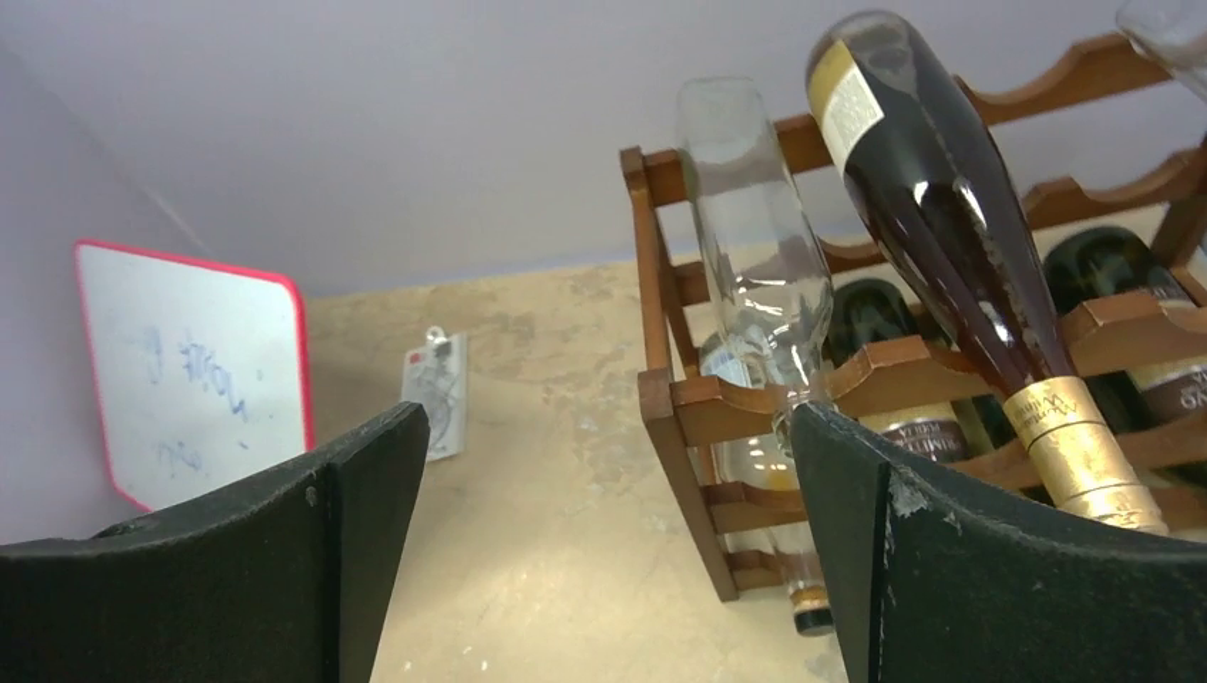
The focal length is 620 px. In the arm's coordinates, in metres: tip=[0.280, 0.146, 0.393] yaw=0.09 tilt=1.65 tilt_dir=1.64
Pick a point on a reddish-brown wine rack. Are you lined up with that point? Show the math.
Reddish-brown wine rack: at (710, 406)
Spot straight below the gripper: below the image
Error right in the image ~ 0.014 m
Error up in the image ~ 0.090 m
Image right, in the arm's axes = (cos(yaw), sin(yaw)) = (cos(0.09), sin(0.09)) = (0.996, 0.090)
Image up, in the arm's axes = (-sin(yaw), cos(yaw)) = (-0.090, 0.996)
Move = error right * image right + error up * image up = 0.014 * (0.996, 0.090) + 0.090 * (-0.090, 0.996) = (0.006, 0.091) m
Target = tip + move = (0.280, 0.146) + (0.006, 0.091) = (0.286, 0.237) m
Length of the move = sqrt(0.006**2 + 0.091**2) = 0.091 m
Lined up (within 0.02 m)? 0.091 >= 0.02, so no
